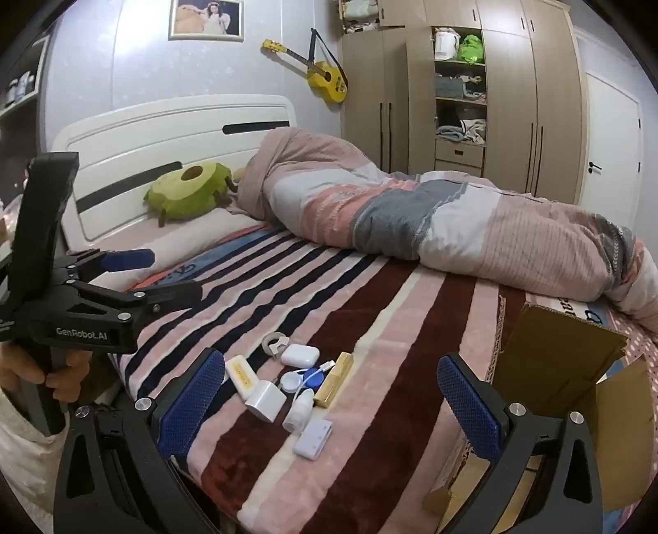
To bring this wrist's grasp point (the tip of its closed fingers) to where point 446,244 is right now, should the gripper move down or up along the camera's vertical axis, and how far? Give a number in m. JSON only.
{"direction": "up", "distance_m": 0.118}

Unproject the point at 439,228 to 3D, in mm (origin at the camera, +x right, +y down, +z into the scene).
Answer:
(256, -121, 538)

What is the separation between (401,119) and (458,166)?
609mm

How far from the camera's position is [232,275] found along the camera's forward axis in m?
0.598

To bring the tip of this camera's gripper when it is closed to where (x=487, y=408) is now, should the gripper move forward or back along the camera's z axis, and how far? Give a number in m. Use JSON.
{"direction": "back", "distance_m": 0.065}

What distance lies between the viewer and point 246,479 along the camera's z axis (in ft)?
0.714

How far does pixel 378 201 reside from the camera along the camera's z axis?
0.638 meters

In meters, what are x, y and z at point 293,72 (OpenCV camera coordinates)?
(-0.254, -1.534, 1.390)

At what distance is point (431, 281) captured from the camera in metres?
0.543

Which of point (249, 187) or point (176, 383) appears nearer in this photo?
point (176, 383)

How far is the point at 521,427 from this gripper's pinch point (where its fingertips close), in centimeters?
9.8

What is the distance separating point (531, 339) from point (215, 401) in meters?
0.392

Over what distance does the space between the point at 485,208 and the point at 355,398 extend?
1.784 feet

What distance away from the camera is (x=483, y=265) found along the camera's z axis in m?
0.496

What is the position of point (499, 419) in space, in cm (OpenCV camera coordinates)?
(5.4, 4.4, 5.8)

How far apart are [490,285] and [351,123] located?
207.2cm

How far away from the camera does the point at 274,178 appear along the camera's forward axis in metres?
0.783

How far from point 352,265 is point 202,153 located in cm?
97.4

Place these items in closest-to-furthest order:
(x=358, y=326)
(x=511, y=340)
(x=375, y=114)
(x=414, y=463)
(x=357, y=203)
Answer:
1. (x=511, y=340)
2. (x=414, y=463)
3. (x=358, y=326)
4. (x=357, y=203)
5. (x=375, y=114)

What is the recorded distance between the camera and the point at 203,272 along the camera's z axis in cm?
61.9

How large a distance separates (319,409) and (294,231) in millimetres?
572

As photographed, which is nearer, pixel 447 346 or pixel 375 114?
pixel 447 346

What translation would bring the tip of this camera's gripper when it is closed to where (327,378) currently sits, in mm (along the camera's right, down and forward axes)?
(-1, 96, 199)

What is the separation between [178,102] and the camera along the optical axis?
813 mm

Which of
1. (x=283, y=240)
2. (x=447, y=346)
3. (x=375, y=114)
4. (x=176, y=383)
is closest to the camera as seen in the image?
(x=176, y=383)

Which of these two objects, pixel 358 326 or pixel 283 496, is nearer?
pixel 283 496

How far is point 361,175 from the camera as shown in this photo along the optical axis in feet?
3.216
